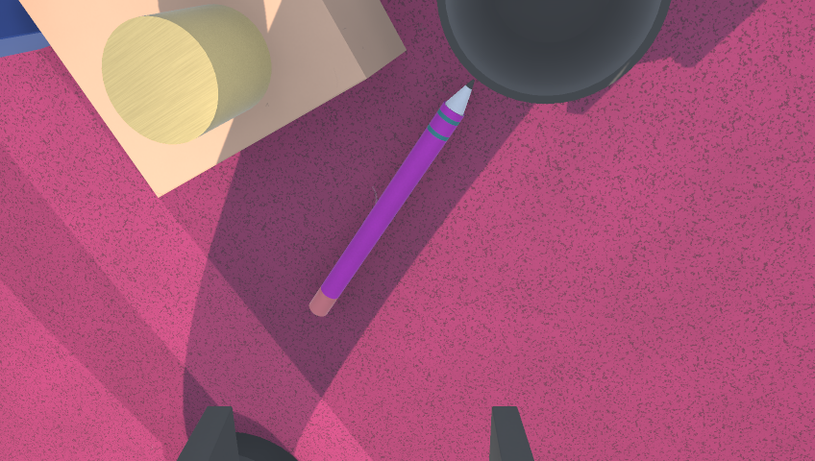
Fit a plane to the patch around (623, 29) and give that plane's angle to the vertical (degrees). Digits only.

13

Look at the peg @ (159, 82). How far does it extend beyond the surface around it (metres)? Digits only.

0.038

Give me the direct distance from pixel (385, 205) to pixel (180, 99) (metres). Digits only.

0.118

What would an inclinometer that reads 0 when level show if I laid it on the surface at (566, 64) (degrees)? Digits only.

76

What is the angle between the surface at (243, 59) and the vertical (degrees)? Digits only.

0

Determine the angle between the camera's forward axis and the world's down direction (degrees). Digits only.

28

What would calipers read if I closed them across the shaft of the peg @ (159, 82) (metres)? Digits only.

0.037

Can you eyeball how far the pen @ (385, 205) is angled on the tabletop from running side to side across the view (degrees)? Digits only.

58

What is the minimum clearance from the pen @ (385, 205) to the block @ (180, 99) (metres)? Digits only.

0.026

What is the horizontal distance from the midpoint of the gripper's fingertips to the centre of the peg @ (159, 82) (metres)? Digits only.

0.104

